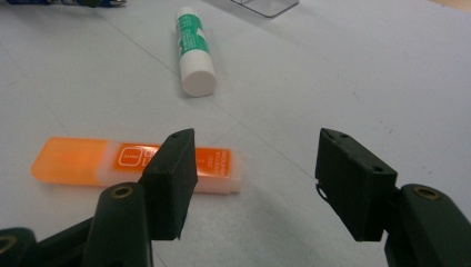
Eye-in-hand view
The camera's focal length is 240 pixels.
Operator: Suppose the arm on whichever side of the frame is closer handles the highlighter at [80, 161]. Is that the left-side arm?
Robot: yes
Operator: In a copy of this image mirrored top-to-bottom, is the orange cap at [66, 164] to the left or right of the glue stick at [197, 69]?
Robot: left
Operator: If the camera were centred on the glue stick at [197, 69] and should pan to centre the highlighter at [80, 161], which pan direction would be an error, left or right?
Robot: right
